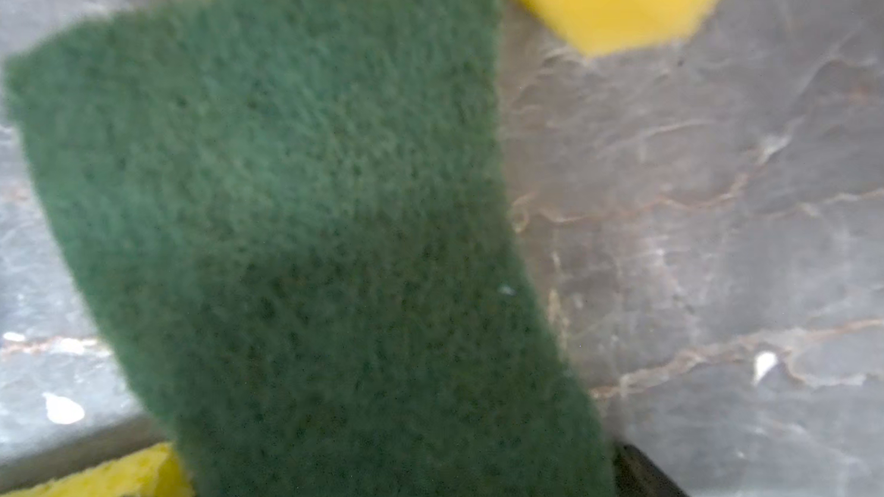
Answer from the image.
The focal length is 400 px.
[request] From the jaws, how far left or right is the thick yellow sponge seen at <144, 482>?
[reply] 2.4 inches to the left
